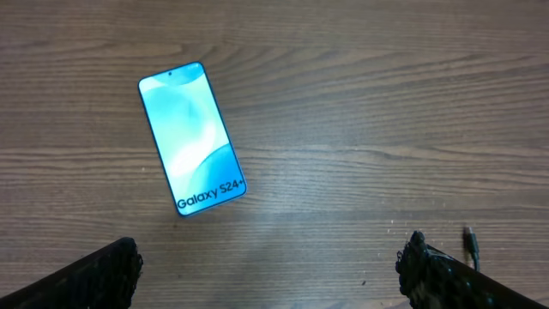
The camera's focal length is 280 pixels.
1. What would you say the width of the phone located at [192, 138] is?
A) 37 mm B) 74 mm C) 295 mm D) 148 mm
B)
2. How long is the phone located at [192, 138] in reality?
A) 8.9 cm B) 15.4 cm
B)
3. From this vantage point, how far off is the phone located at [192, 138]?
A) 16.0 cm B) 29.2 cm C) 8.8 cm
B)
